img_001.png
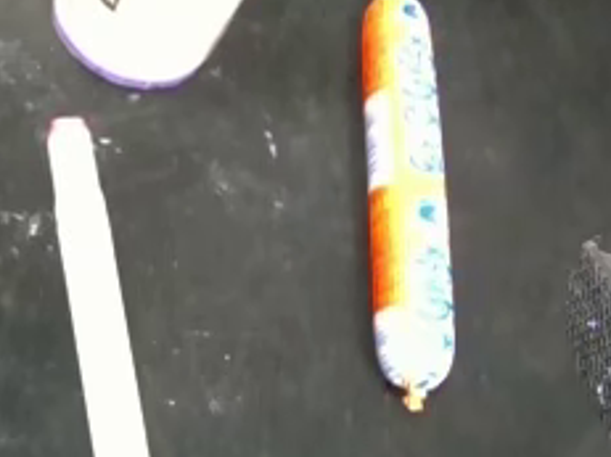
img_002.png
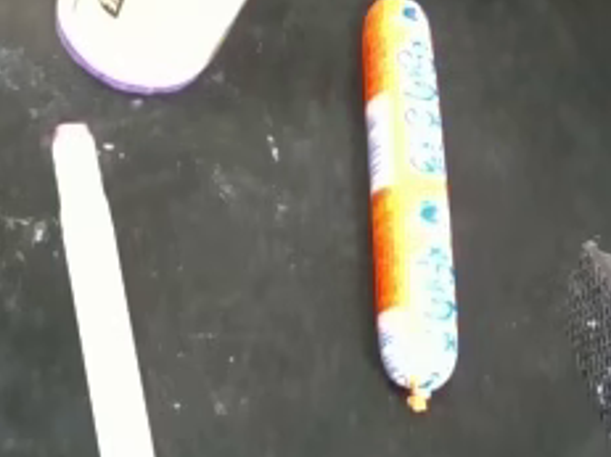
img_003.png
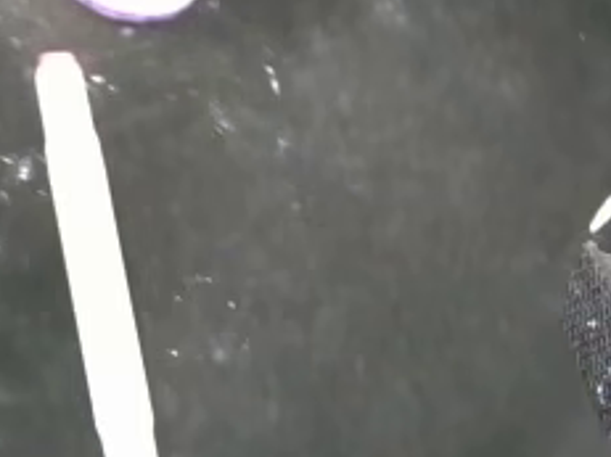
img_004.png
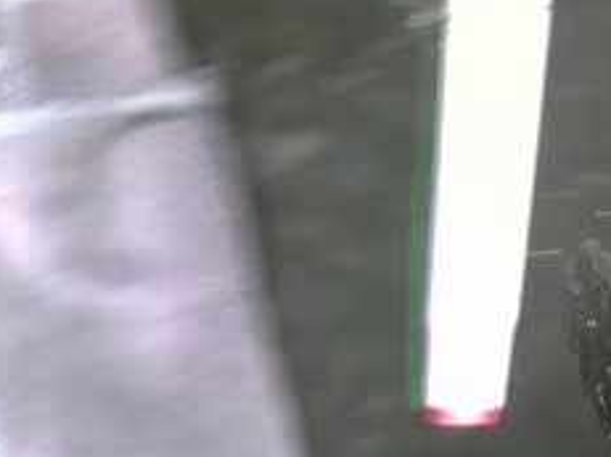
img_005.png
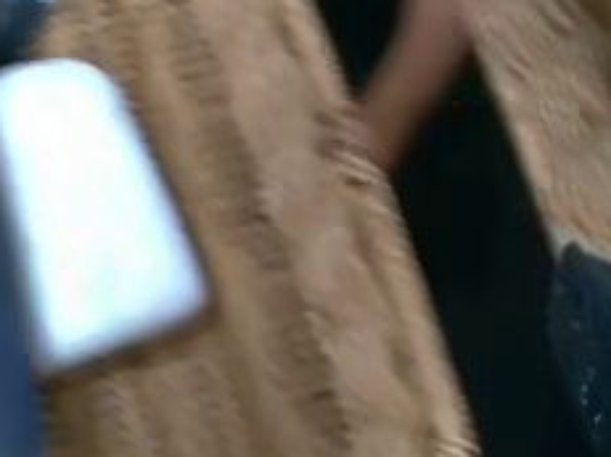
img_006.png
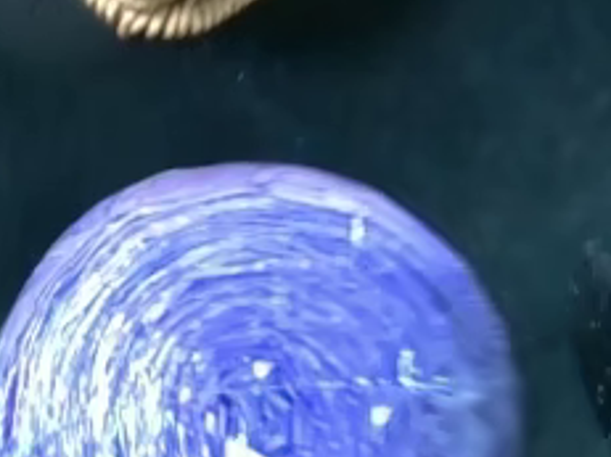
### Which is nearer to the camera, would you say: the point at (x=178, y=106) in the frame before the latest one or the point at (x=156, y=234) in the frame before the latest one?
Looks like the point at (x=156, y=234) in the frame before the latest one.

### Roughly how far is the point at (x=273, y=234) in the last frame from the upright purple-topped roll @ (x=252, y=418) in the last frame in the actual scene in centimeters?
2.2 cm

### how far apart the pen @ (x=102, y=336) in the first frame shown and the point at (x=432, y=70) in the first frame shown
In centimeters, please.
20.1 cm

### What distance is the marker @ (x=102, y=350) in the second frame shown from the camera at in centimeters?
Close to 27.2 cm.

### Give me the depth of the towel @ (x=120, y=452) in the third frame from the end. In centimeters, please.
The depth is 20.7 cm.

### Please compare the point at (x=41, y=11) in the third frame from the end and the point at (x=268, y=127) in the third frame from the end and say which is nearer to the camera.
I'd say the point at (x=41, y=11) in the third frame from the end.

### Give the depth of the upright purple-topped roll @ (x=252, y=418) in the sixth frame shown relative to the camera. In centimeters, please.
Roughly 9.4 cm.

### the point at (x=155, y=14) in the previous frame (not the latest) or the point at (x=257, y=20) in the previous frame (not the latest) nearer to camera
It looks like the point at (x=257, y=20) in the previous frame (not the latest) is nearer.

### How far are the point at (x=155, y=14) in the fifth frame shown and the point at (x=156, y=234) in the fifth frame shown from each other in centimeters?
Straight line: 8.4 cm.

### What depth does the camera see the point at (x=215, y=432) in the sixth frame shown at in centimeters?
The depth is 9.3 cm.

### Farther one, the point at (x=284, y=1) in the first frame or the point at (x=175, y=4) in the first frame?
The point at (x=284, y=1) in the first frame, by depth.

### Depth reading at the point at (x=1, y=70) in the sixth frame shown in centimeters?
I'd estimate 20.8 cm.

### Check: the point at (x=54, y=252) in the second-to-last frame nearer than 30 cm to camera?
yes

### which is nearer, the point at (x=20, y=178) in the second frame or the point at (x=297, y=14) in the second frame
the point at (x=20, y=178) in the second frame

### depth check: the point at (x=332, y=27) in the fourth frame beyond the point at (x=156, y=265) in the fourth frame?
yes

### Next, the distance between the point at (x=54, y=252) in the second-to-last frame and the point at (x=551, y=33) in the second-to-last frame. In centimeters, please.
I'd say 16.2 cm.

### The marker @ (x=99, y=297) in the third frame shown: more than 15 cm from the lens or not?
yes

